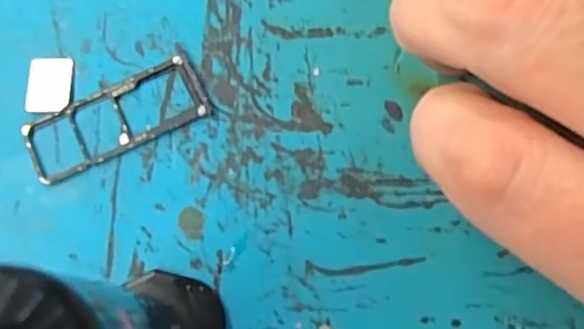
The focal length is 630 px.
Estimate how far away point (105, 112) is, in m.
0.129
